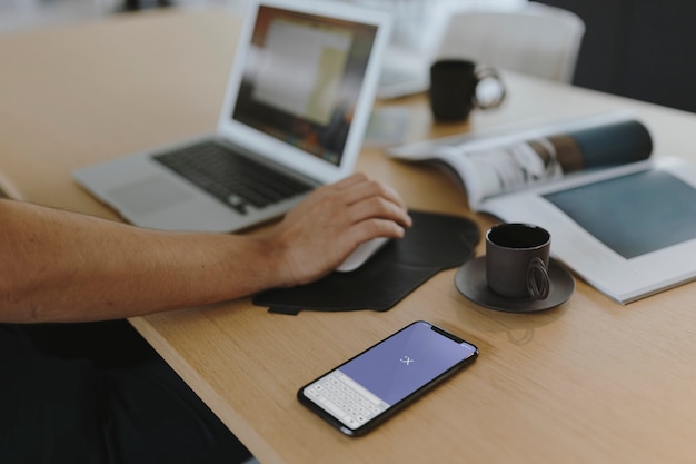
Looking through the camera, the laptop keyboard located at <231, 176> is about 119 centimeters away.
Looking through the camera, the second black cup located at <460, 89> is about 136 centimeters away.
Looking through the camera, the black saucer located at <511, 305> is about 92 centimeters away.
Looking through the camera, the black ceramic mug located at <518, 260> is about 92 centimeters away.
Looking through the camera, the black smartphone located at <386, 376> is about 85 centimeters away.
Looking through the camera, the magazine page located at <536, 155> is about 111 centimeters away.
